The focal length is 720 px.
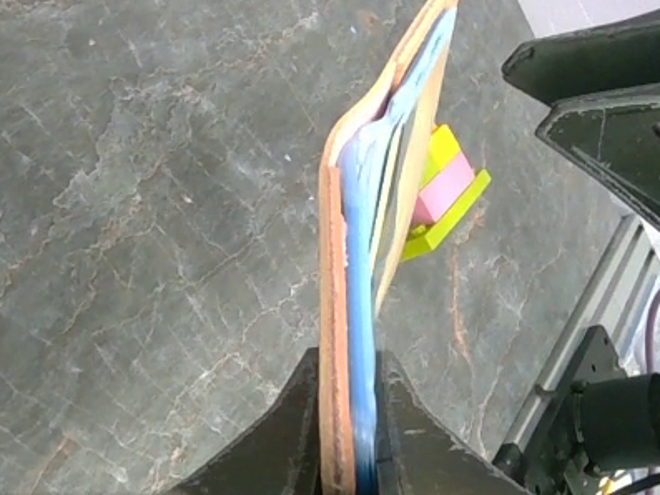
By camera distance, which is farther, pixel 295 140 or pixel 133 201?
pixel 295 140

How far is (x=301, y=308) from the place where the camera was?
1.147 feet

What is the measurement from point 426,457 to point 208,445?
0.707 ft

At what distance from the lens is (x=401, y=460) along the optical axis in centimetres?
8.7

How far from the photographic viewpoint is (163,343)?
288mm

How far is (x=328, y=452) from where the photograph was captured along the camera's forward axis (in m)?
0.09

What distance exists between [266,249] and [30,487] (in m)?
0.15

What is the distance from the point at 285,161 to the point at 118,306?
0.13 metres

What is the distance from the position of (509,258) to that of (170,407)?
30.4 centimetres

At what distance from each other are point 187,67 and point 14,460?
19.0cm

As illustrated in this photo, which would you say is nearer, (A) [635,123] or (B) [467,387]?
(A) [635,123]

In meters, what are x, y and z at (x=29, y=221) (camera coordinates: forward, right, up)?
(0.263, -0.108, 0.009)

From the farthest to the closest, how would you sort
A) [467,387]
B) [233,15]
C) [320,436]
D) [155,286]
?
[467,387], [233,15], [155,286], [320,436]

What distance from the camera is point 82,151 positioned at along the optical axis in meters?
0.29

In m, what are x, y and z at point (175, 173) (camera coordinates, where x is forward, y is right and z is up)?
(0.318, -0.067, 0.032)

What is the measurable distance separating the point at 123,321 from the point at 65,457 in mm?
55

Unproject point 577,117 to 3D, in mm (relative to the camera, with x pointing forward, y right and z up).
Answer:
(213, 74, 39)

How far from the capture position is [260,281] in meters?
0.34

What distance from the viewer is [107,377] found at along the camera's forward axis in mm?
267

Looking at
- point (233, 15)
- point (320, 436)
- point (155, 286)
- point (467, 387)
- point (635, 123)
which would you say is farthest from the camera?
point (467, 387)

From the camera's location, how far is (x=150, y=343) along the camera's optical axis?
28.4 cm

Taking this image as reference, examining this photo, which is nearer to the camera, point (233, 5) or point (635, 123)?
point (635, 123)

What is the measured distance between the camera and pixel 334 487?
8.7cm
